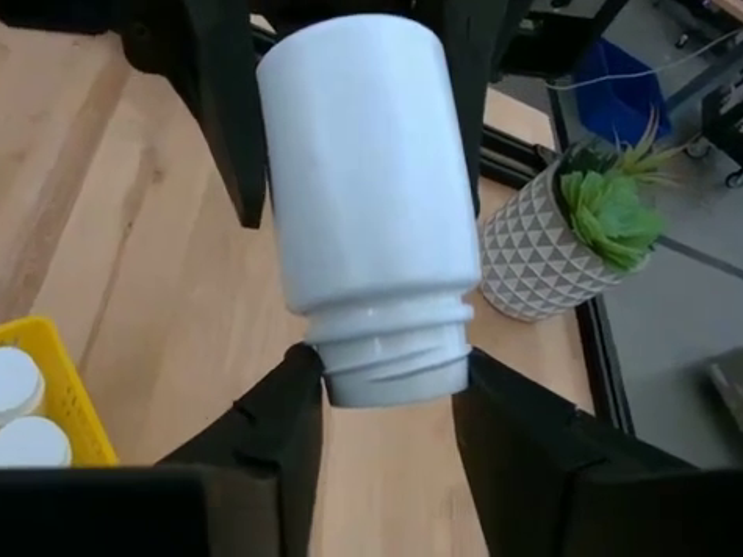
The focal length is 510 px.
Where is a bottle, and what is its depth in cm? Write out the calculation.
Pixel: (369, 174)
Endpoints: (276, 224), (470, 196)
Size in the image = sqrt((470 - 276)**2 + (224 - 196)**2) = 196 px
Real size ~ 3.7 cm
Distance from the camera = focal length * real size / size in the image = 510 * 3.7 / 196 = 9.6 cm
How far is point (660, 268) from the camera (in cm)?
231.3
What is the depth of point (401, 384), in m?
0.082
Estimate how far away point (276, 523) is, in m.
0.060
